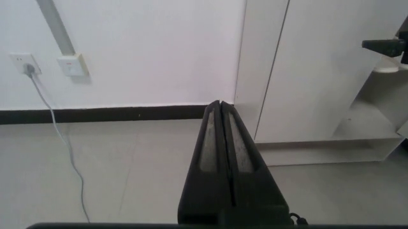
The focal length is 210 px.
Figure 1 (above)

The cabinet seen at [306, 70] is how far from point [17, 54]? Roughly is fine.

The distance is about 0.75 m.

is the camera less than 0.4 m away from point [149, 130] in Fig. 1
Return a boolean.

false

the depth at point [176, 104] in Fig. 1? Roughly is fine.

It's 0.72 m away.

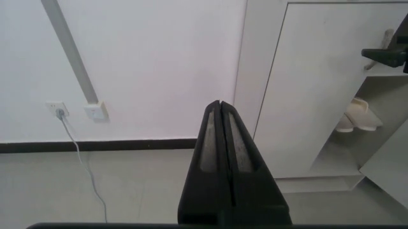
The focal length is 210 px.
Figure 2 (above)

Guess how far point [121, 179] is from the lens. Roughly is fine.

0.80 m or so.

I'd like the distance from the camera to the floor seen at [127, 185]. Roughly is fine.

0.78 m.

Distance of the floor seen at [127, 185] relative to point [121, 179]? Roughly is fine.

Approximately 0.04 m.

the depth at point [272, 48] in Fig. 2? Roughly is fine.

Its depth is about 0.37 m.

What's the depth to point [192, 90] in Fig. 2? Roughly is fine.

The camera is 0.71 m from point [192, 90] in Fig. 2.

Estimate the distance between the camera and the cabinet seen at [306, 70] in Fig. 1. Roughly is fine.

Estimated at 0.41 m.

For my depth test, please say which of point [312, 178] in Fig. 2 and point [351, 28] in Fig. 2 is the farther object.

point [312, 178] in Fig. 2

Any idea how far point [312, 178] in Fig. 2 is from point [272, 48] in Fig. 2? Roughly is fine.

Just about 0.65 m.

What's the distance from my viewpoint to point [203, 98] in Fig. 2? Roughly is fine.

About 0.73 m from the camera.

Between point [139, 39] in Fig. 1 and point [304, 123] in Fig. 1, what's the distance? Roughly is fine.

That's roughly 0.49 m.

